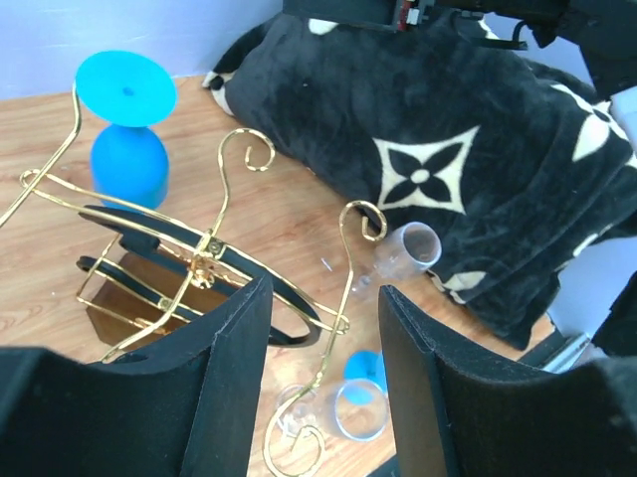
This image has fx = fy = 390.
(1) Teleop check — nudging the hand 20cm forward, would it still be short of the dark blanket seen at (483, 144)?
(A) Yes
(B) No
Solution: A
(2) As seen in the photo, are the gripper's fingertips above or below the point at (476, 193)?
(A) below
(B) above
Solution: A
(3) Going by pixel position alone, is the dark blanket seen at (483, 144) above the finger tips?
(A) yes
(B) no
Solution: A
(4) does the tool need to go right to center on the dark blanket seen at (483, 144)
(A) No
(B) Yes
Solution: B
